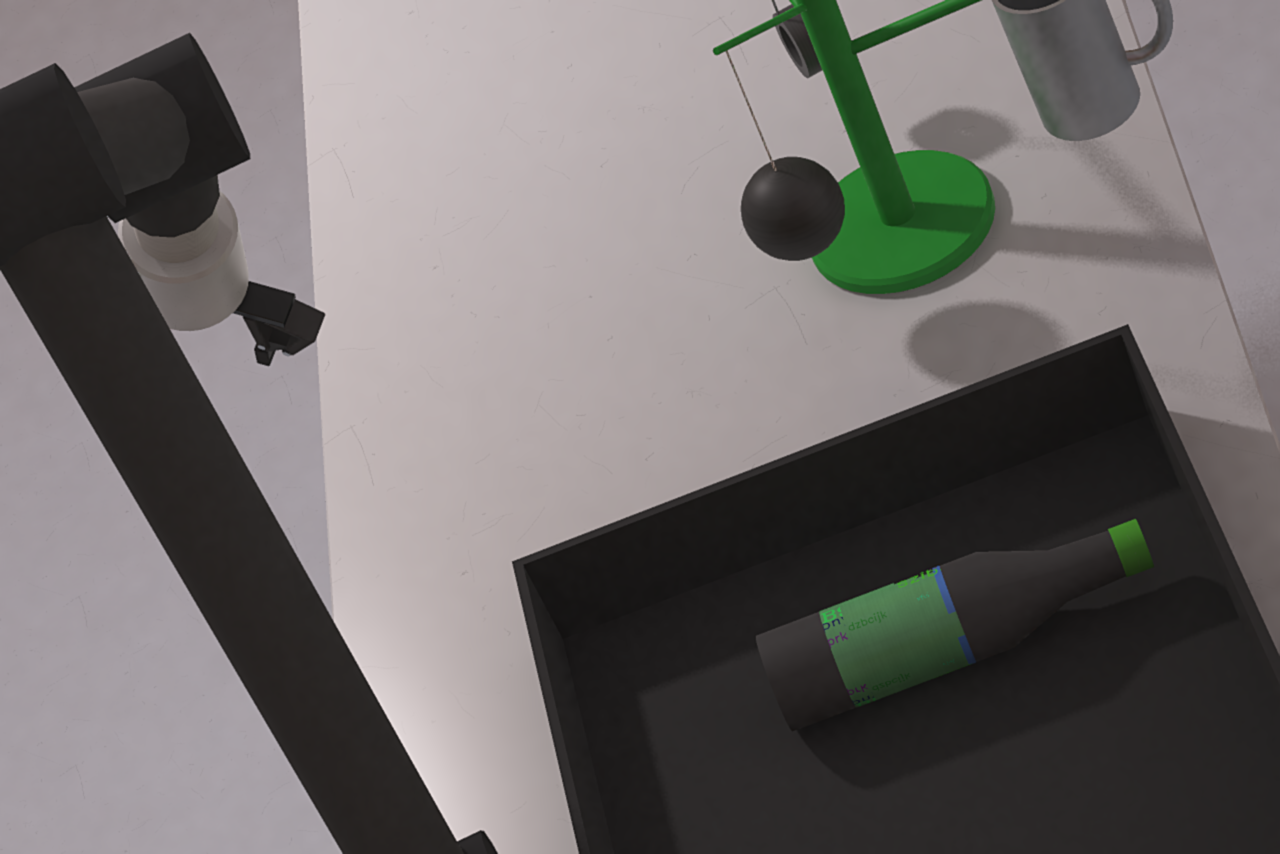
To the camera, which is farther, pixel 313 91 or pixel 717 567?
pixel 313 91

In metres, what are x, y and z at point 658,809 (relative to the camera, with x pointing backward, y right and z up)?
(-2.048, 0.011, -0.225)

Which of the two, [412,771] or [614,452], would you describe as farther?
[614,452]

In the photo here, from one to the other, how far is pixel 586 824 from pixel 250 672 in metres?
0.309

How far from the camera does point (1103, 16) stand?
7.100 feet

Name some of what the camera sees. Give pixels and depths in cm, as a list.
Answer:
- bottle (935, 622): 200.7 cm

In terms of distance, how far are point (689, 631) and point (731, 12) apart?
600 mm

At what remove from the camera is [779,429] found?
2.239m

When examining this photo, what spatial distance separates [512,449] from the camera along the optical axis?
2.309 metres

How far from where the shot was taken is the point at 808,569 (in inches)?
84.31

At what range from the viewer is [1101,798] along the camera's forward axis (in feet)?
6.387

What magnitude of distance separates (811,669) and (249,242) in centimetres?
204.7

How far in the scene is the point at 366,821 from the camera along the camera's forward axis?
1785mm

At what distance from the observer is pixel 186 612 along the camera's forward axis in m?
3.566

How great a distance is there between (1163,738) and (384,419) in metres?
0.649

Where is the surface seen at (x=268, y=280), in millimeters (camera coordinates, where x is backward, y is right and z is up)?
(-3897, -416, 164)

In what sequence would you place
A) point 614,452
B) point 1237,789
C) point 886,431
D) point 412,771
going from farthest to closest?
point 614,452 → point 886,431 → point 1237,789 → point 412,771

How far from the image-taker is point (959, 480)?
84.38 inches
